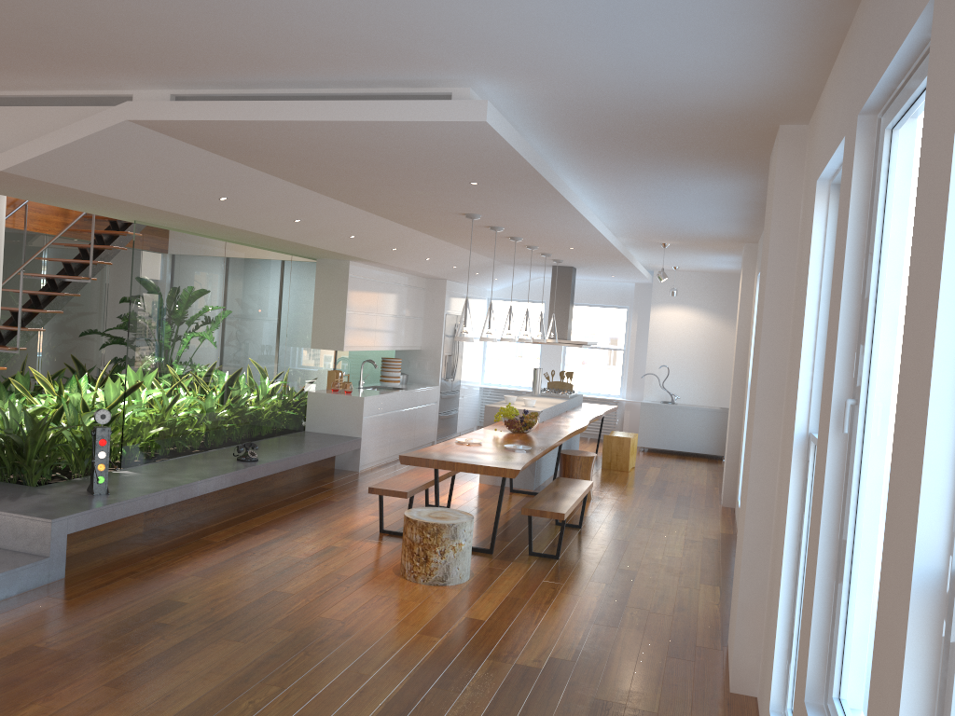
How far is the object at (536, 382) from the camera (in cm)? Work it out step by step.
Edge pixels: (537, 367), (535, 396)
Physical size ≈ 36.2 cm
Size in pixels = sqrt((537 - 535)^2 + (396 - 367)^2) = 29 px
Focal length ≈ 830 px
Depth = focal length * physical size / size in pixels = 830 * 36.2 / 29 = 1036.1 cm
